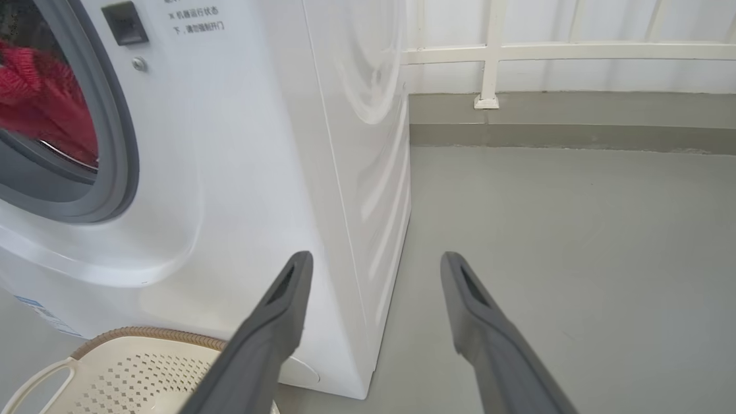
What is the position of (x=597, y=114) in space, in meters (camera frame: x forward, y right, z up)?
(0.810, 0.581, 0.235)

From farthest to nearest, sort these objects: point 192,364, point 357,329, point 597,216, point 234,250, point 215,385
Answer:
point 597,216, point 192,364, point 357,329, point 234,250, point 215,385

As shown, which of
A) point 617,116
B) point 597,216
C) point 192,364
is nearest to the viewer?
point 192,364

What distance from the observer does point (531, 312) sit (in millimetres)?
504

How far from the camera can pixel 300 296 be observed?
0.279 ft

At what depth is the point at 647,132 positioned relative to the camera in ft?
2.472

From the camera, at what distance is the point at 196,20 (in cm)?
14.5

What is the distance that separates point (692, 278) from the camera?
0.512 meters

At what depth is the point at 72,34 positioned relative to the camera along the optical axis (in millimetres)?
182

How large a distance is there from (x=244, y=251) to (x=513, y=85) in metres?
0.943

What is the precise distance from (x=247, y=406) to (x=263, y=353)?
11 mm

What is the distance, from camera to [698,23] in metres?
0.768

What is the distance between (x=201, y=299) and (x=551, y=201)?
67.3 centimetres

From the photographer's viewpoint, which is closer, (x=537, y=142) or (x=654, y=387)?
(x=654, y=387)

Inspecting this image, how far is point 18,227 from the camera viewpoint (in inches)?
14.40

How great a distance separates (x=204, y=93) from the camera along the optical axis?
0.169 meters

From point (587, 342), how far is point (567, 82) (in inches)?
29.51

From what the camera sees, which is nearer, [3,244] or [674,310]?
[3,244]

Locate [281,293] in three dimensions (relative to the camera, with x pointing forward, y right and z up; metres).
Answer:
(0.082, -0.022, -0.022)

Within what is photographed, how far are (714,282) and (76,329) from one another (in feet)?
3.494

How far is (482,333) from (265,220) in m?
0.181

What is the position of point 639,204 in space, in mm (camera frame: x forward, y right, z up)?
(649, 554, 6)

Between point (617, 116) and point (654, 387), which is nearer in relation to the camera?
point (654, 387)
